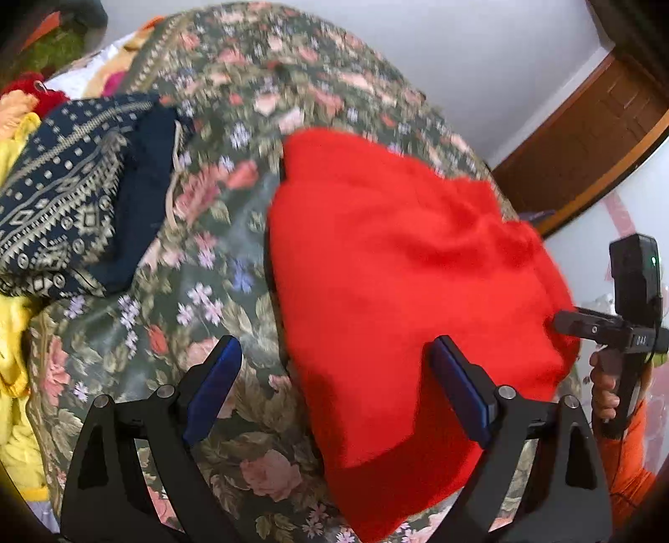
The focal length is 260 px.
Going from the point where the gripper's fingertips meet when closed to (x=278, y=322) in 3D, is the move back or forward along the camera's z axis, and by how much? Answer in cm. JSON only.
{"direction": "forward", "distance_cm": 2.9}

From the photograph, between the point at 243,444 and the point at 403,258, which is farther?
the point at 403,258

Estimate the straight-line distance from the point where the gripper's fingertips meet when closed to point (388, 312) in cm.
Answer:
3.1

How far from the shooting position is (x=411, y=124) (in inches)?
12.77

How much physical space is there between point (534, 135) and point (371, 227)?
233.1cm

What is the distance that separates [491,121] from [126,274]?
225.8 centimetres

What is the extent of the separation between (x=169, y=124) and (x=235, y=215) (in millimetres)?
178

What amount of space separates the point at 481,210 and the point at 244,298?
0.784ft

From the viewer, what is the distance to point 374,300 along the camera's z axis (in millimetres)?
136

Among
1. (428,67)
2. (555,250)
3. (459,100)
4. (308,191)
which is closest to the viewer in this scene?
(308,191)

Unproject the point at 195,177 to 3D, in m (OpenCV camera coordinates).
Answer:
(-0.136, -0.088, 0.211)

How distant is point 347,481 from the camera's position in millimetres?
101

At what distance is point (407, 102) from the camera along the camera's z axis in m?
0.437

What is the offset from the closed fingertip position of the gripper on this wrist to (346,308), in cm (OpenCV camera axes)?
(0.6, -1.4, 0.4)

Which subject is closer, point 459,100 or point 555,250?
point 555,250

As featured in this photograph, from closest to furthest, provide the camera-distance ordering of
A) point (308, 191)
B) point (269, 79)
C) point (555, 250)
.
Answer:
point (308, 191) < point (269, 79) < point (555, 250)

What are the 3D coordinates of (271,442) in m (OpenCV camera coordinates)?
(-0.037, 0.101, 0.122)

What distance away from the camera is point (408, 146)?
0.920 ft

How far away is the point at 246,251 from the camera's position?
0.169 metres

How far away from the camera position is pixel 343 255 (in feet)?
0.488

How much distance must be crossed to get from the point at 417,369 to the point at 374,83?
41.8 cm

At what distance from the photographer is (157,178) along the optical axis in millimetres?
195

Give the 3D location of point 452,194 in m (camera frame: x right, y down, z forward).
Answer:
(0.115, -0.073, 0.229)

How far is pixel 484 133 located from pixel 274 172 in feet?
7.139

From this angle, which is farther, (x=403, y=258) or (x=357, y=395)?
(x=403, y=258)

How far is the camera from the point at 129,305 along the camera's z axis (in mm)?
151

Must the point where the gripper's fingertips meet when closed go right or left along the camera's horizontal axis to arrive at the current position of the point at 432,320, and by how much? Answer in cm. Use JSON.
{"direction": "right", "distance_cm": 5.5}
